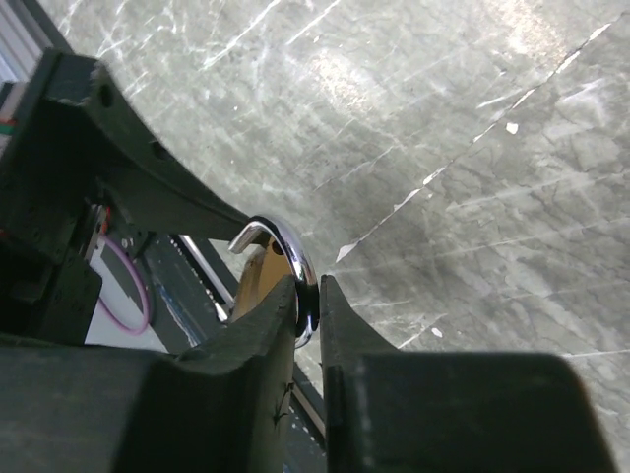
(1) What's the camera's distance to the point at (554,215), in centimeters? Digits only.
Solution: 21.7
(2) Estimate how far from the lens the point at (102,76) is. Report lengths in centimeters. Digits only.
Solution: 12.8
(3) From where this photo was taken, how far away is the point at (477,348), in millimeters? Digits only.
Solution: 259
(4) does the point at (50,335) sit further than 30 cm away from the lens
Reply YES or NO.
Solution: NO.
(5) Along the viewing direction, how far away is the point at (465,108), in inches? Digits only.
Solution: 9.0
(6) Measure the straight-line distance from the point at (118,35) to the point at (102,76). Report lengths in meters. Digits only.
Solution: 0.309
